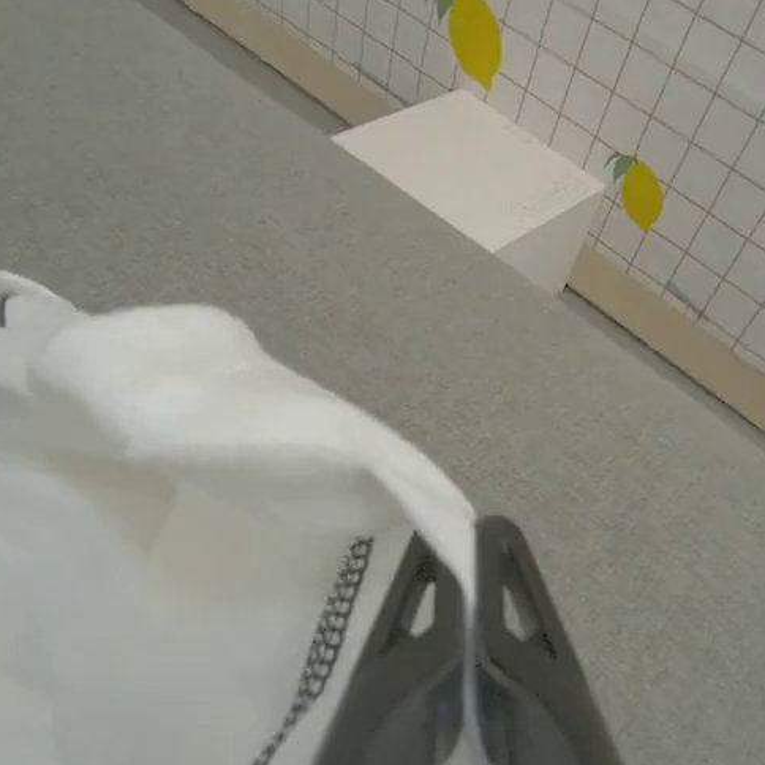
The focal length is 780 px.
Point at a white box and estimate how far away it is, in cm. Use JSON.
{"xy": [462, 160], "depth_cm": 82.8}
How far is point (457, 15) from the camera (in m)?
0.86
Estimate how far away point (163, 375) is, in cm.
12.6
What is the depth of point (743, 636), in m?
0.28
